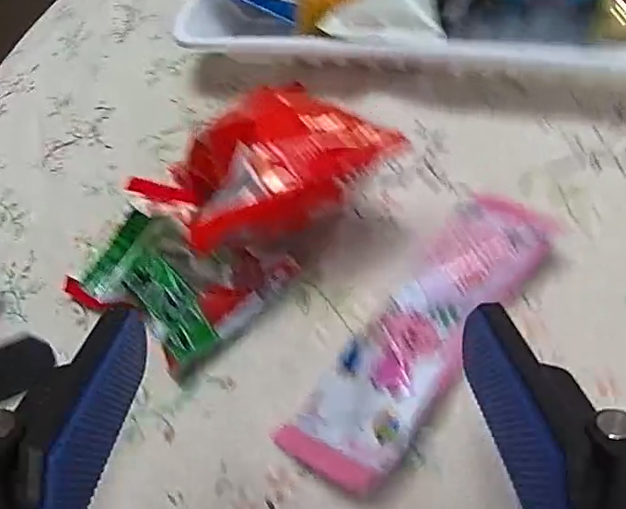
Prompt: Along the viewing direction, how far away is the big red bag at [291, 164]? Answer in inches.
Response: about 7.3 inches

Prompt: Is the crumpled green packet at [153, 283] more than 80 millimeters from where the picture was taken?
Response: yes

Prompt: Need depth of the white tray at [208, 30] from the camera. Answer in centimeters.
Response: about 28.5 centimeters

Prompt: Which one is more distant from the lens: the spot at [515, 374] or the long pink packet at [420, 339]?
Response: the long pink packet at [420, 339]

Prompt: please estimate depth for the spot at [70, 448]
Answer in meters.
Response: about 0.077 meters

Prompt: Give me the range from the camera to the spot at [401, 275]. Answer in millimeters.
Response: about 205 millimeters

